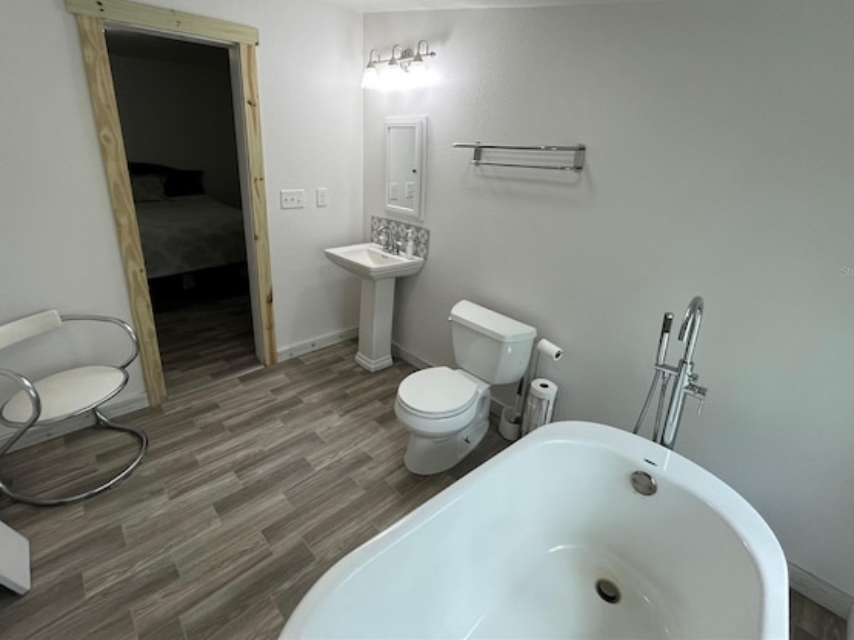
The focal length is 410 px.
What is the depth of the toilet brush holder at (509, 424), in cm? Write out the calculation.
Edges: (510, 406), (509, 441)
Physical size ~ 19.3 cm
Size in pixels = sqrt((510 - 509)**2 + (441 - 406)**2) = 35 px
Distance from the camera = focal length * physical size / size in pixels = 410 * 19.3 / 35 = 226.1 cm
